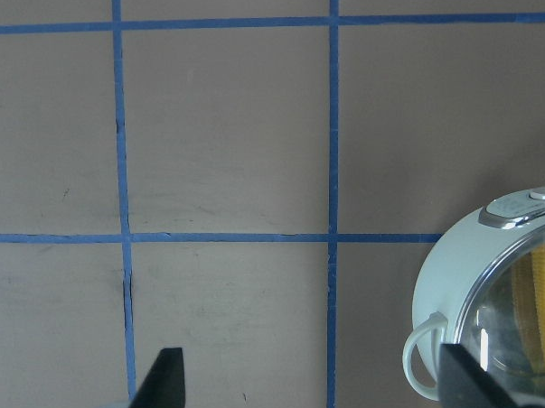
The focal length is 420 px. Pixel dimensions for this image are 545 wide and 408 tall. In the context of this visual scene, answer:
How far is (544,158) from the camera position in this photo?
0.453 metres

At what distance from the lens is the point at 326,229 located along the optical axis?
47.4 centimetres

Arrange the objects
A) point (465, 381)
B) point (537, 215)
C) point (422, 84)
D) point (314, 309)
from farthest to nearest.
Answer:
1. point (314, 309)
2. point (422, 84)
3. point (537, 215)
4. point (465, 381)

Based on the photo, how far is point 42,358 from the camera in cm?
51.0

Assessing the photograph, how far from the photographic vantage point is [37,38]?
47.1 centimetres

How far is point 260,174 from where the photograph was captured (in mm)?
472

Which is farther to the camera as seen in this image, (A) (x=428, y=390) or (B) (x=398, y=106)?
(B) (x=398, y=106)

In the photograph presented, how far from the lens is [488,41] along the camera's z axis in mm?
444

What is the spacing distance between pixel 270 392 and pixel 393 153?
0.314m

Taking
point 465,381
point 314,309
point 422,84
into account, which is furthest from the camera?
point 314,309

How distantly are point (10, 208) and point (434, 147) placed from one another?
1.614 ft

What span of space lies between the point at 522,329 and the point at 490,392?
1.233 feet

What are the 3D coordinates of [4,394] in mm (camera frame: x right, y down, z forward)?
(-332, 237, 518)

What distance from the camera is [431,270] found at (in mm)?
413

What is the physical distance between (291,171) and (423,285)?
184mm

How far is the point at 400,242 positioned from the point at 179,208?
255 mm

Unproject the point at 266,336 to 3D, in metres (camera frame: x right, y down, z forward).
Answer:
(-0.007, 0.155, 0.491)

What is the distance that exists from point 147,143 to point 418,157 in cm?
30.3

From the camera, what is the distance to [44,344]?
1.666 feet

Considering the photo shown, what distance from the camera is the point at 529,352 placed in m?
0.421

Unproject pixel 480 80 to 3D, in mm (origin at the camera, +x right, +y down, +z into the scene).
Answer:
(225, -134, 449)

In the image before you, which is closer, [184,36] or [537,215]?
[537,215]

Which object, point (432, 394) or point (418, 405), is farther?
point (418, 405)
